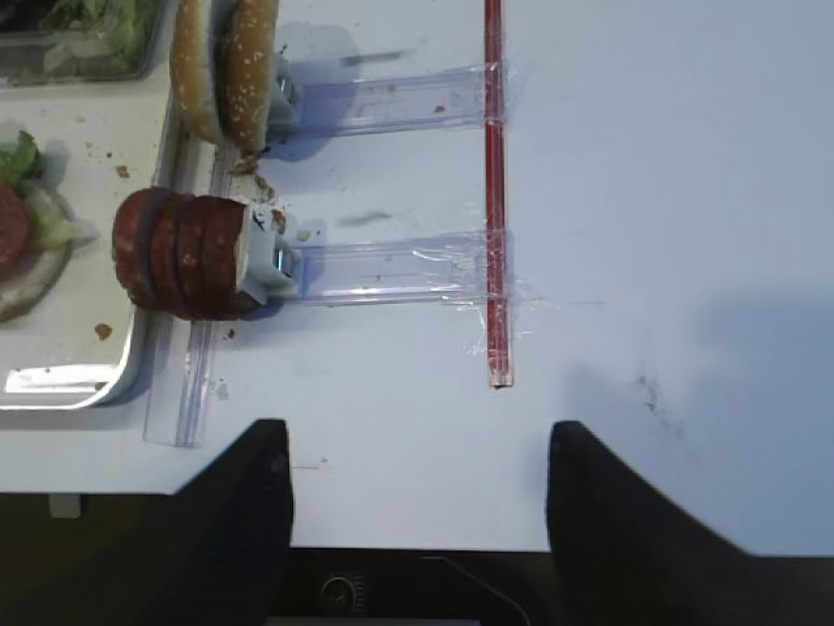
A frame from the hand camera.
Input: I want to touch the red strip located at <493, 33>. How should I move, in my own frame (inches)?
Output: right 1.8, then up 3.1, then forward 12.6
